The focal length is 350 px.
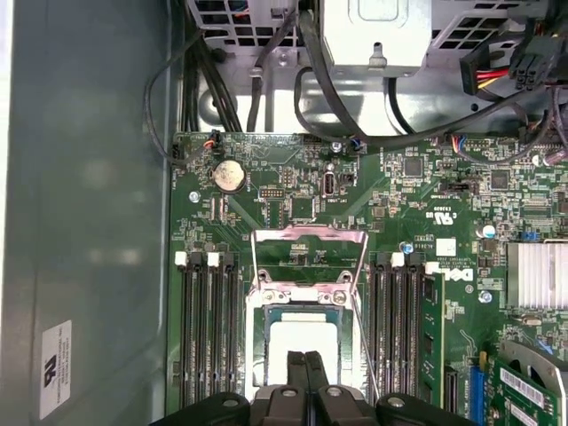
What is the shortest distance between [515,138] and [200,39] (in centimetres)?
22.3

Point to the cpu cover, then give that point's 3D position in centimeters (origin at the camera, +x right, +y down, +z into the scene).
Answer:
(307, 234), at (1.5, 1.1, 22.8)

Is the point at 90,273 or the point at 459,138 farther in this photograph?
the point at 459,138

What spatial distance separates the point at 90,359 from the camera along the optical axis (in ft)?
0.48

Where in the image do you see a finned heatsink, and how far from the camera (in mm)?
[537,275], 221 mm

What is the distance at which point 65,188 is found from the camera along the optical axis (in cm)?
12.8

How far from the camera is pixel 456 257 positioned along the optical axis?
23.3cm

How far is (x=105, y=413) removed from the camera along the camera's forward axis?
0.16 metres

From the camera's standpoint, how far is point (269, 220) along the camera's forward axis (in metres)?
0.23

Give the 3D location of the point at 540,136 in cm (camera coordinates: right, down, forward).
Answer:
(16.5, -5.2, 22.3)

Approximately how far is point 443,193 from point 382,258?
62mm

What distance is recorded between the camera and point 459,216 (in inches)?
9.20

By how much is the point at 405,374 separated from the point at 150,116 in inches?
8.86

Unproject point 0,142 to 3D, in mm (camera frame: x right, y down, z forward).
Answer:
(-75, -20, 92)

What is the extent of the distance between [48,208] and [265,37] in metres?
0.18

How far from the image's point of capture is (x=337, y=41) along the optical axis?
6.12 inches

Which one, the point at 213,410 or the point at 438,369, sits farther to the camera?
the point at 438,369

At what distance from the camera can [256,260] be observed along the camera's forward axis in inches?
9.11

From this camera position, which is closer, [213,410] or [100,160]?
[213,410]
